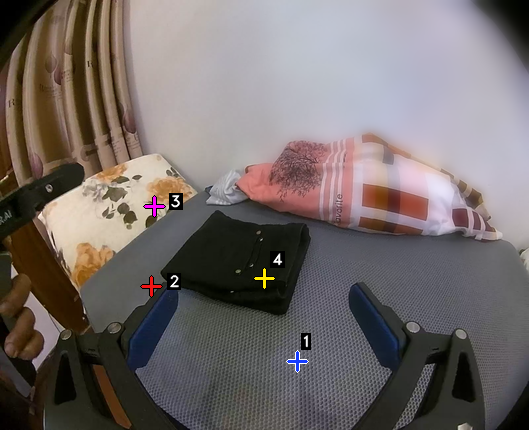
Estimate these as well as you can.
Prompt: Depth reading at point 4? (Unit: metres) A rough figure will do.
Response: 0.31m or so.

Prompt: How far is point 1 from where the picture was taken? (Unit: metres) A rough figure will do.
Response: Close to 0.23m.

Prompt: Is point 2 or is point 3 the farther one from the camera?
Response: It's point 3.

